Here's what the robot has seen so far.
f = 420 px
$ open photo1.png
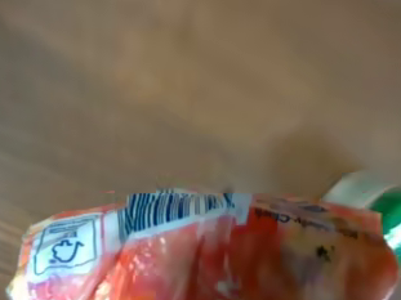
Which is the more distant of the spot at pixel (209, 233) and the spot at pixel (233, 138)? the spot at pixel (233, 138)
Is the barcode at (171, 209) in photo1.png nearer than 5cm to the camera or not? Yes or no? no
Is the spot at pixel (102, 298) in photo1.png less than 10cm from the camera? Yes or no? yes
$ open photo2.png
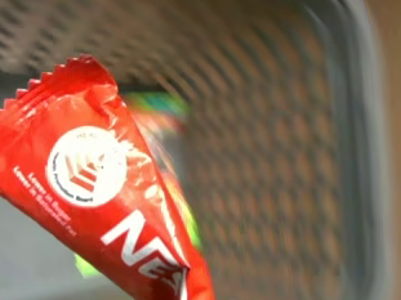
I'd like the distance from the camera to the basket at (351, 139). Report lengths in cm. around 34.9cm
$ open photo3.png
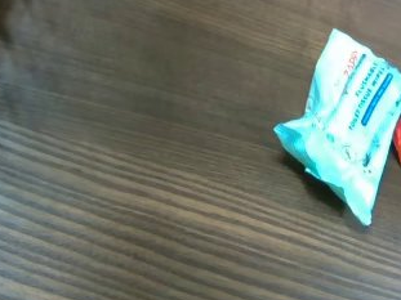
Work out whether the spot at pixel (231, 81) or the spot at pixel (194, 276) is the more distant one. the spot at pixel (231, 81)
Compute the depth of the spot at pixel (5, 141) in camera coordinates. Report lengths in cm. around 23.8cm
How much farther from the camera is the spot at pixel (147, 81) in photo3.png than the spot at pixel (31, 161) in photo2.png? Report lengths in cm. 19.7cm
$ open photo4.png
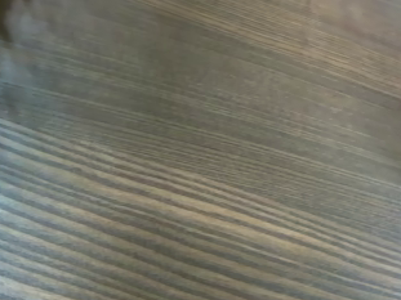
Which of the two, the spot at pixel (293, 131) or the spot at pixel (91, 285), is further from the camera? the spot at pixel (293, 131)
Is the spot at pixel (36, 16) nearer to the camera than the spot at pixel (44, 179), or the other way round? the spot at pixel (44, 179)
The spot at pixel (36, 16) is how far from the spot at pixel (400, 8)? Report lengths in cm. around 31.3cm
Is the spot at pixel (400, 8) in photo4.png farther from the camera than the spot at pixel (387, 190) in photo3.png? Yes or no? yes
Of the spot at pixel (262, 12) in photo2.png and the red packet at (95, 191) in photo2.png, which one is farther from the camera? the spot at pixel (262, 12) in photo2.png
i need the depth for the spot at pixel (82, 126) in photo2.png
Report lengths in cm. around 8.5cm
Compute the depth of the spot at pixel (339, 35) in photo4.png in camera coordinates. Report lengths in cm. around 35.1cm
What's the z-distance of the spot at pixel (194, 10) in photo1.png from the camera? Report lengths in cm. around 33.6cm
